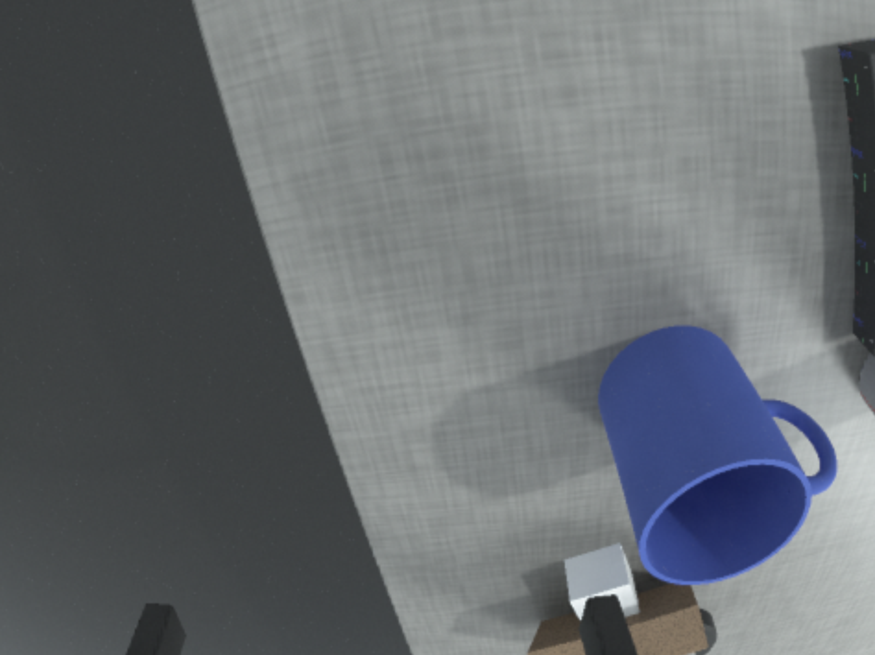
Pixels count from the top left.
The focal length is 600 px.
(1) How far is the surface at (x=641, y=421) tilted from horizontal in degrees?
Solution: 90°
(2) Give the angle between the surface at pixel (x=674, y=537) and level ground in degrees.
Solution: 90°
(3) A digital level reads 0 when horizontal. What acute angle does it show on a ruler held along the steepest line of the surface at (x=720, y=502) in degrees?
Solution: 90°
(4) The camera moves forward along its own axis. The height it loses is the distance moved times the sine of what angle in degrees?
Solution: 59°
